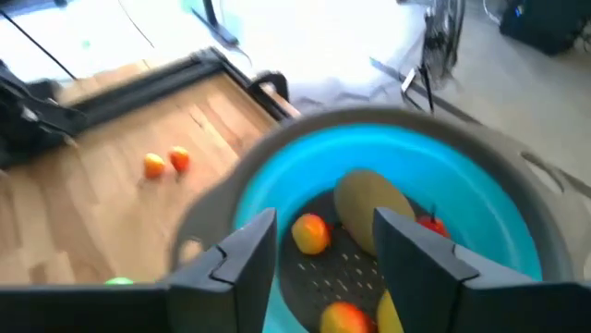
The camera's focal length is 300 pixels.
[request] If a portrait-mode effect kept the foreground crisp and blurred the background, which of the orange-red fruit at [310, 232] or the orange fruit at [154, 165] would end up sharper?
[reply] the orange-red fruit
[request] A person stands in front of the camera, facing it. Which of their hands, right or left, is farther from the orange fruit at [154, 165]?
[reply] left
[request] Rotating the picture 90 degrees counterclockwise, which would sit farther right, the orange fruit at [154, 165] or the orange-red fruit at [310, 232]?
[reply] the orange-red fruit
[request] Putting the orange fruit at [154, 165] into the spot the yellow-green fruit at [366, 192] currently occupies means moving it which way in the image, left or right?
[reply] right
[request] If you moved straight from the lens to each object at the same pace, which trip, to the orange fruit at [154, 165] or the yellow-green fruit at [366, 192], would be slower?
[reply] the orange fruit
